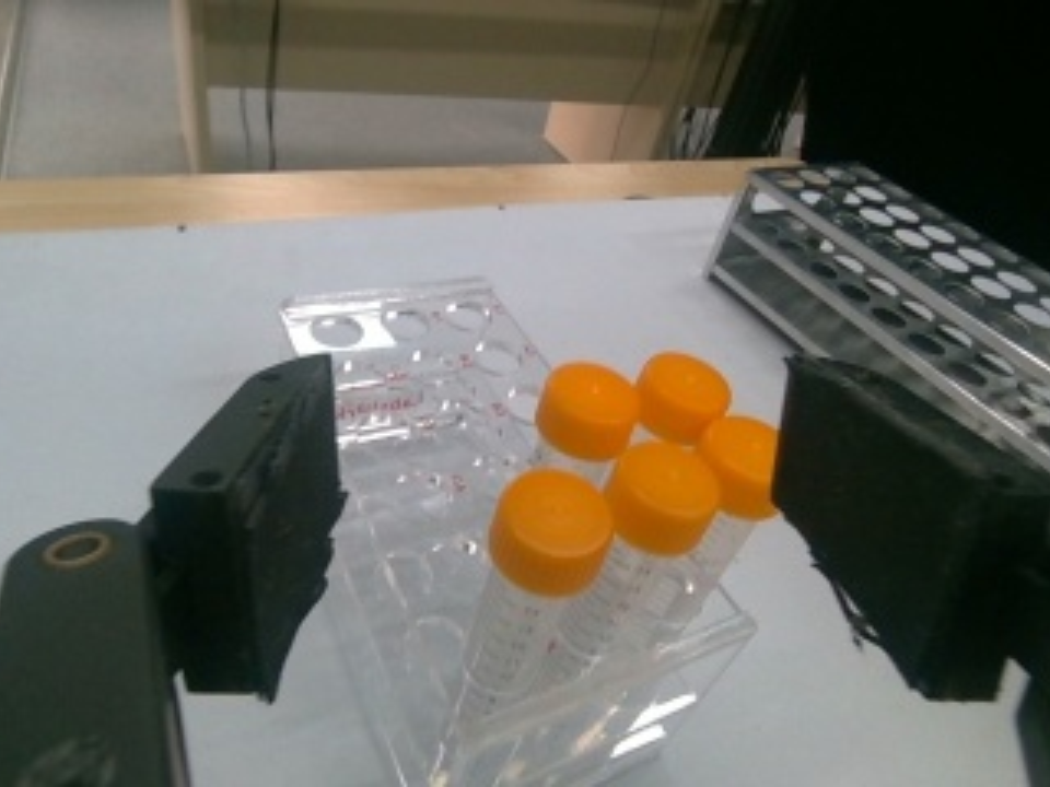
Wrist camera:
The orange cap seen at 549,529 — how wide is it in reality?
0.8 in
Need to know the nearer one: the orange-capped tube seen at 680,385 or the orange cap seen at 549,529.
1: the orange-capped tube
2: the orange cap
2
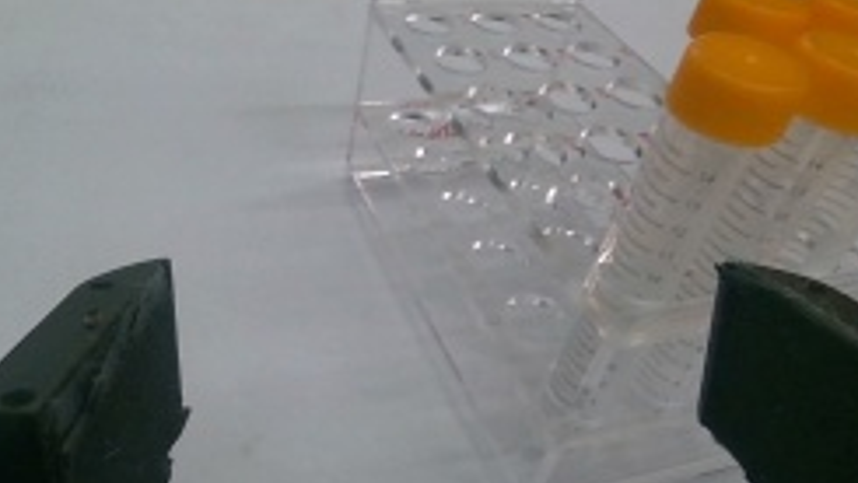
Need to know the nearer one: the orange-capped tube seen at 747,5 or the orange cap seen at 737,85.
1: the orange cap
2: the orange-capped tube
1
